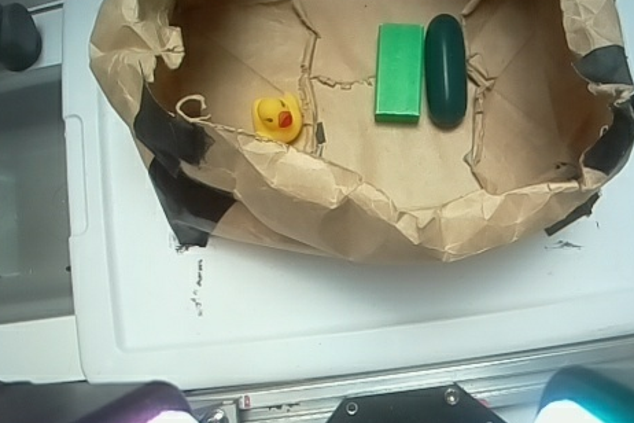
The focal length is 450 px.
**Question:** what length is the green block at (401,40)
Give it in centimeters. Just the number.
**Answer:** 6.3

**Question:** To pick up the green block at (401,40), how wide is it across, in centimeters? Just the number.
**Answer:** 2.9

